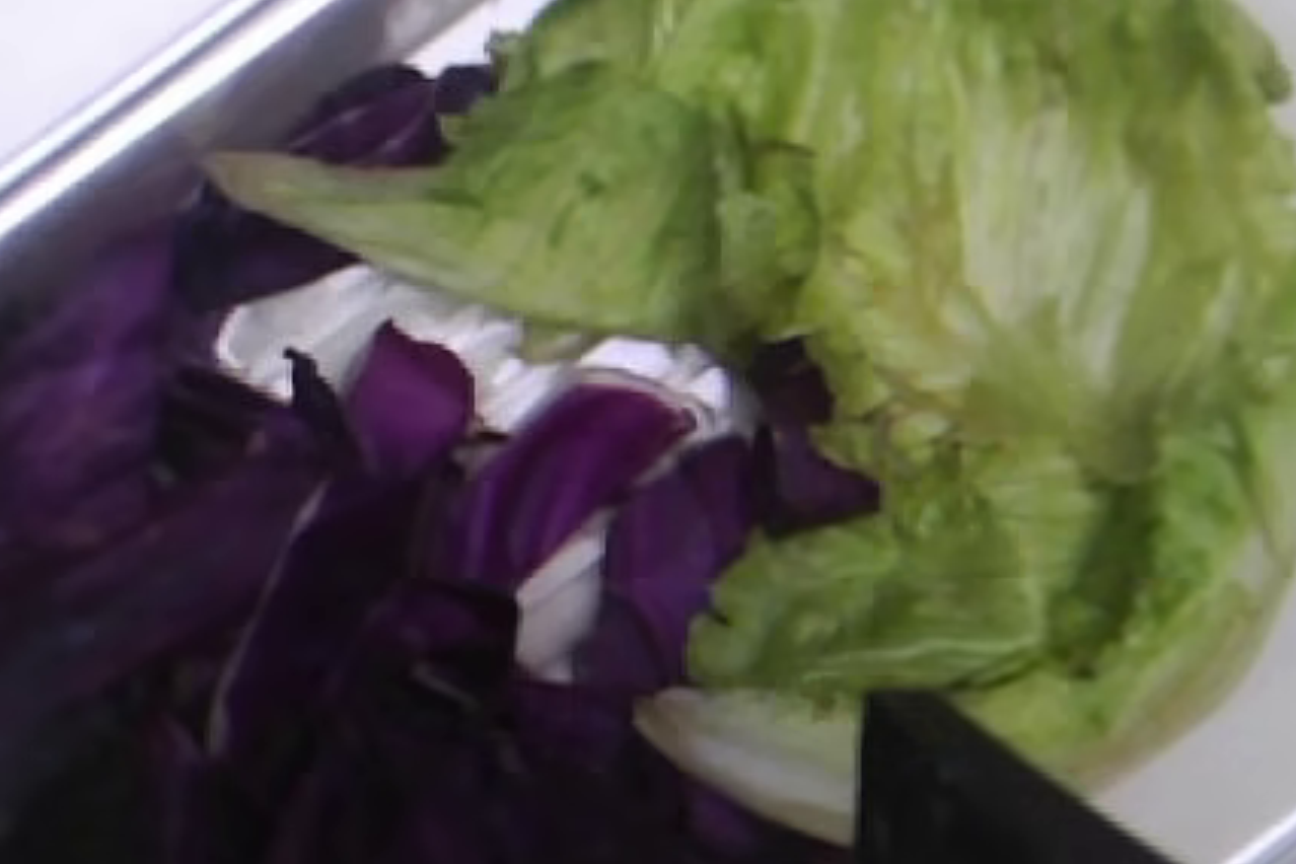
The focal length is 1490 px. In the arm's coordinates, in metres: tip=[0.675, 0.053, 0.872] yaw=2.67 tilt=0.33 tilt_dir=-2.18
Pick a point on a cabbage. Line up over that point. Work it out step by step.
Cabbage: pixel (397, 807)
Where the gripper would land: (469, 680)
Error right in the image: about -0.009 m
Error up in the image: about -0.015 m
Image right, in the arm's axes = (cos(yaw), sin(yaw)) = (cos(2.67), sin(2.67)) = (-0.891, 0.454)
Image up, in the arm's axes = (-sin(yaw), cos(yaw)) = (-0.454, -0.891)
Move = error right * image right + error up * image up = -0.009 * (-0.891, 0.454) + (-0.015) * (-0.454, -0.891) = (0.015, 0.009) m
New position = tip + move = (0.675, 0.053) + (0.015, 0.009) = (0.690, 0.062) m
Length of the move = sqrt(0.015^2 + 0.009^2) = 0.017 m
Lined up before the move (within 0.02 m)? 0.017 < 0.02, so yes
